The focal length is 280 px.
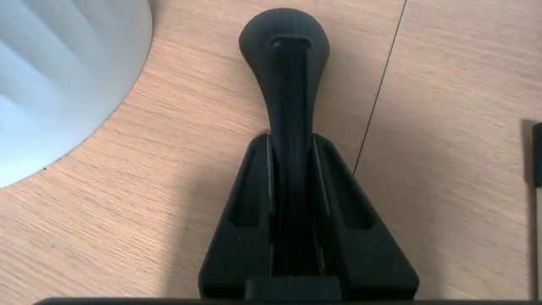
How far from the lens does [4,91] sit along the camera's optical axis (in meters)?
0.101

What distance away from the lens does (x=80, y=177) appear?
0.139 metres

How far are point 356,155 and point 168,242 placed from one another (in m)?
0.099

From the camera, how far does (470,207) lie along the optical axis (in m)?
0.128

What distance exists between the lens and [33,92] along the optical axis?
110 mm

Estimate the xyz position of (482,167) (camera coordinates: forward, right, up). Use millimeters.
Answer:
(133, 103, -7)

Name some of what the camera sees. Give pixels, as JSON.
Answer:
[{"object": "black utensil", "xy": [286, 52]}]

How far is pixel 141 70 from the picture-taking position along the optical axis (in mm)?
155

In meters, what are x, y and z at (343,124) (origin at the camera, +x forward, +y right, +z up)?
(0.144, 0.038, 0.014)

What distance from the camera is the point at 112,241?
0.126 metres

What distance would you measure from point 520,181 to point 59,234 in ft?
0.714

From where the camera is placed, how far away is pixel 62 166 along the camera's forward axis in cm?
13.9

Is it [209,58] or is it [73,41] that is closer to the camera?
[73,41]

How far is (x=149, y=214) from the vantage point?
131 millimetres

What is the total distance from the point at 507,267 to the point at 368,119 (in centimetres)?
8.8

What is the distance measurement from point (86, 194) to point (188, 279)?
0.067 meters
